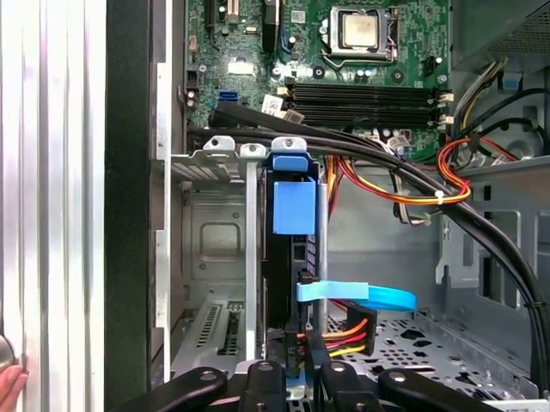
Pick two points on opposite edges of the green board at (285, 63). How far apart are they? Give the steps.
Physical size ≈ 24.5 cm
Edge pixels: (188, 63), (447, 63)
Size in pixels = 447 − 188 = 259 px
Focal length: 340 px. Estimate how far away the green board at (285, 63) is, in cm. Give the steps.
Depth = focal length × physical size ÷ size in pixels = 340 × 24.5 ÷ 259 = 32.2 cm
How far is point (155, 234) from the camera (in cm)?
15.5
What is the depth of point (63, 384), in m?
0.316
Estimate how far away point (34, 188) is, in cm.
31.2
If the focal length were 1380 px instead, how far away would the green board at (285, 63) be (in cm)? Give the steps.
Depth = focal length × physical size ÷ size in pixels = 1380 × 24.5 ÷ 259 = 130.5 cm
